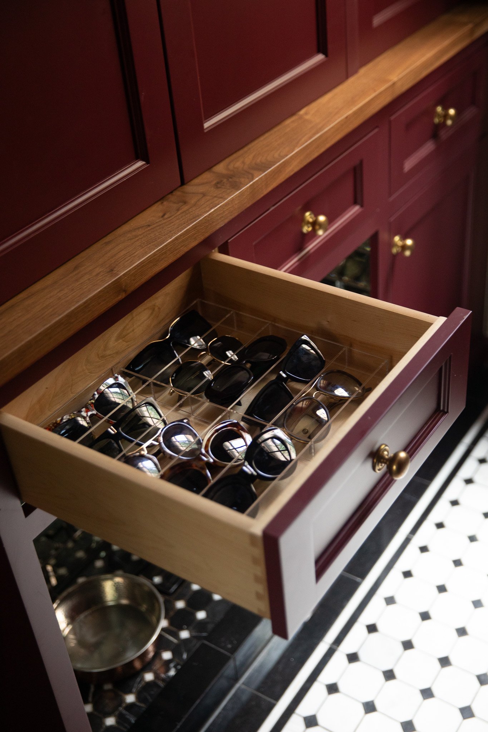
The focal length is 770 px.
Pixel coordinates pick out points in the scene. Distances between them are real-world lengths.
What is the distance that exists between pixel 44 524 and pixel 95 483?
29cm

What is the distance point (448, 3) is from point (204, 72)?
2.98 ft

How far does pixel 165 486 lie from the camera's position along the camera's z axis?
32.8 inches

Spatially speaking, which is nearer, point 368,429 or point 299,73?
point 368,429

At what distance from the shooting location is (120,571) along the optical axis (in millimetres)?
2004

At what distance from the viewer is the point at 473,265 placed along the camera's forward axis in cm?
220

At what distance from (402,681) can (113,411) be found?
104 centimetres

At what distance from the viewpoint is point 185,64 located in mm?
1197

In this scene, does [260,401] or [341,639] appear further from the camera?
[341,639]

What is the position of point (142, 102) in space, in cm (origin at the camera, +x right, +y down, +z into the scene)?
(-15, -39, 114)

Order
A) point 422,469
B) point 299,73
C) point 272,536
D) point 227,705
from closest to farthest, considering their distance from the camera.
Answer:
point 272,536 → point 299,73 → point 227,705 → point 422,469

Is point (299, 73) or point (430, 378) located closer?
point (430, 378)

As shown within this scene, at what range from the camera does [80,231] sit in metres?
1.11

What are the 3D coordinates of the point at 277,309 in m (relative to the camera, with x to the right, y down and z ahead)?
(0.05, -0.09, 1.20)

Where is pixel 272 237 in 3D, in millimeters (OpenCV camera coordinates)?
(51, -234, 1394)

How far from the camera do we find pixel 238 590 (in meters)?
0.85

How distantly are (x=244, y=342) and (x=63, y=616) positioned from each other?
3.29 feet

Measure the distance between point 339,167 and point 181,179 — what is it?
1.22 ft

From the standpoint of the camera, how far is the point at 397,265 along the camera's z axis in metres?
1.79

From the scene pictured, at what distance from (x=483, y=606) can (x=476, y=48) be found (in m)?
1.33

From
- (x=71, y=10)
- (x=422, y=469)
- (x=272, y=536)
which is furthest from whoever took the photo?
(x=422, y=469)

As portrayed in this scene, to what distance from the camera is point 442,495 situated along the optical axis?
2111 mm

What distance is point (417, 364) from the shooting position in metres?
0.97
